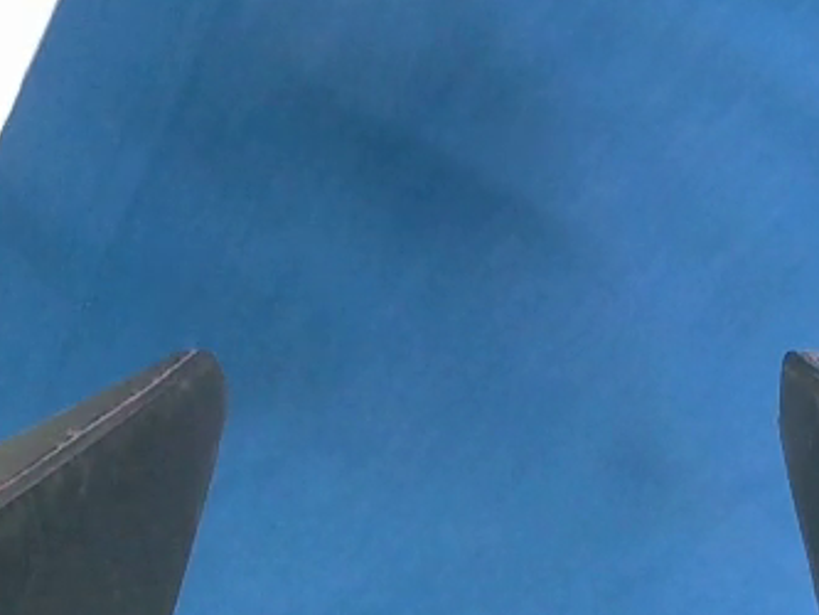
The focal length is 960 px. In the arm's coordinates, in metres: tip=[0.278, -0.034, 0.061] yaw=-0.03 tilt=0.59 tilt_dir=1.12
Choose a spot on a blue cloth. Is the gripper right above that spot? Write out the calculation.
Blue cloth: pixel (591, 13)
Spot straight below the gripper: (437, 253)
Gap right in the image ≈ 0.032 m
Gap up in the image ≈ 0.048 m
Image right, in the arm's axes = (cos(yaw), sin(yaw)) = (cos(-0.03), sin(-0.03)) = (1.000, -0.030)
Image up, in the arm's axes = (-sin(yaw), cos(yaw)) = (0.030, 1.000)
Move = gap right × image right + gap up × image up = 0.032 × (1.000, -0.030) + 0.048 × (0.030, 1.000) = (0.033, 0.047) m
New position = tip + move = (0.278, -0.034) + (0.033, 0.047) = (0.311, 0.013) m
Length of the move = √(0.033² + 0.047²) = 0.057 m
Lined up (within 0.02 m)? 0.057 ≥ 0.02, so no
